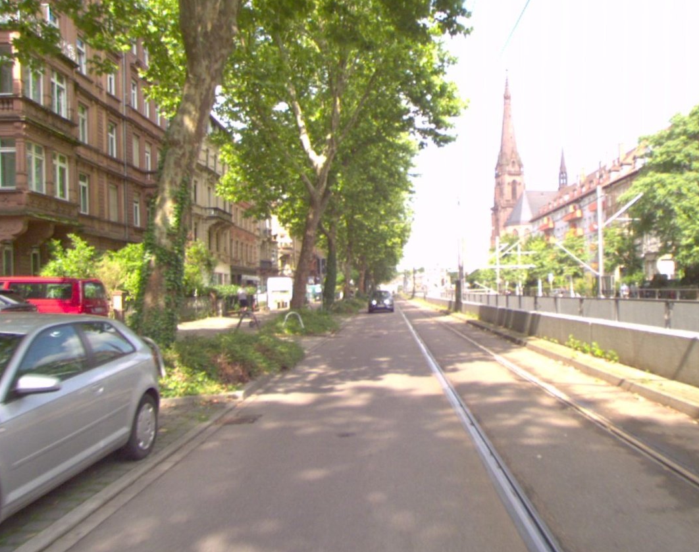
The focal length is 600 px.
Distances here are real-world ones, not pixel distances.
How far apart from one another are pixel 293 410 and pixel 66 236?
78.1 feet

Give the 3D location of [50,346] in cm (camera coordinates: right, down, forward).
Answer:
(-224, 54, 483)

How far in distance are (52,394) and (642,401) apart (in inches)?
263

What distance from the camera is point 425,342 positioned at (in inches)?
738

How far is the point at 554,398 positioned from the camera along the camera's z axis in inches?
334

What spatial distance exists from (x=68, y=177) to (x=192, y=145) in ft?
72.2

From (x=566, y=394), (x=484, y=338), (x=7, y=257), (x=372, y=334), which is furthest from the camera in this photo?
(x=7, y=257)

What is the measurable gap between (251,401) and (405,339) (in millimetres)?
9192

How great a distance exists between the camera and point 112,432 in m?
5.31

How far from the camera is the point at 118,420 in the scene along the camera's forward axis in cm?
540

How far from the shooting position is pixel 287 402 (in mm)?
9468

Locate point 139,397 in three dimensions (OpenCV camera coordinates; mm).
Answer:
(-1946, 1167, 5925)

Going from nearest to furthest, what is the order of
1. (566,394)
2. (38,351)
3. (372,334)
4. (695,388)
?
(38,351), (695,388), (566,394), (372,334)

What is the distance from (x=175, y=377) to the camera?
917 centimetres

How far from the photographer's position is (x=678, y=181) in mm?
42710

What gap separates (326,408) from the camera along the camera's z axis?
8635 mm

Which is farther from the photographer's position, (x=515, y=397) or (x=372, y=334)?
(x=372, y=334)

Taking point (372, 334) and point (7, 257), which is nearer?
point (372, 334)

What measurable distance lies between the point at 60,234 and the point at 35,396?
87.4ft

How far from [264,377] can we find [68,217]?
2095cm

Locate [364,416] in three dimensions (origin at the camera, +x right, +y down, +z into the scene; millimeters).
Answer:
(258, 1883, 8018)

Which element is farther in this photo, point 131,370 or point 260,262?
point 260,262

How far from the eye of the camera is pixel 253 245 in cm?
7103
